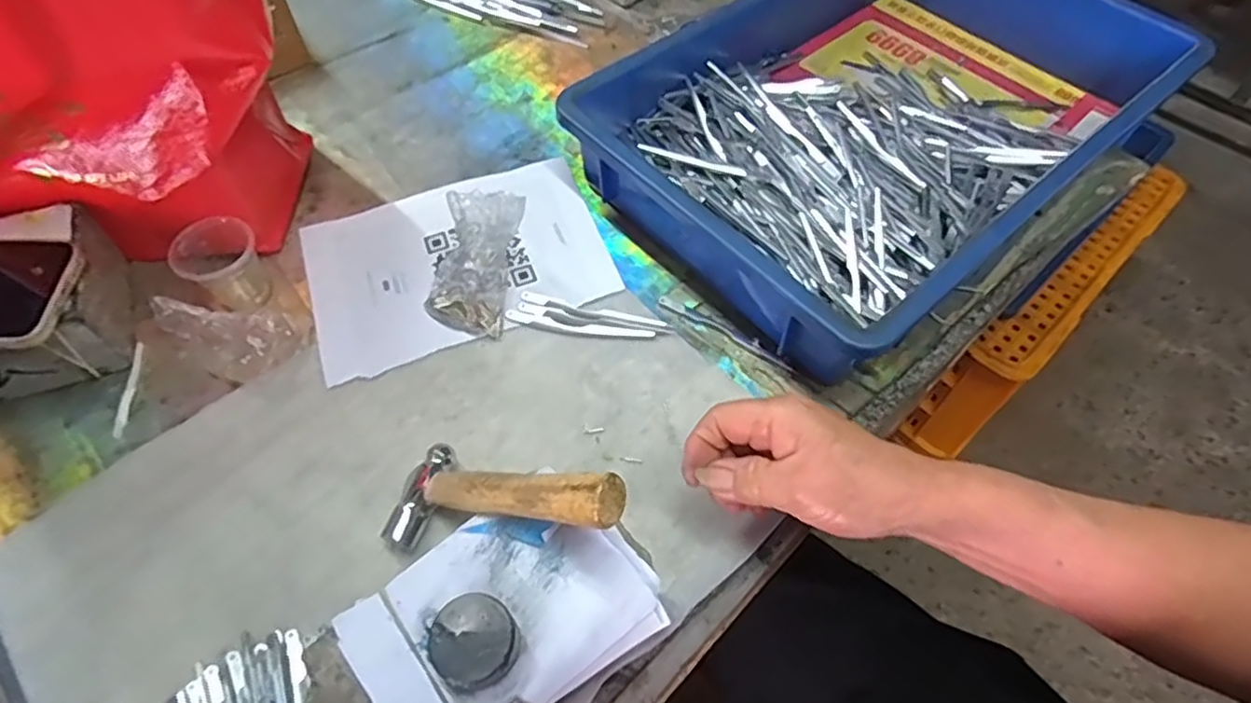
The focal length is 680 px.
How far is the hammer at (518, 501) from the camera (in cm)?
34.6
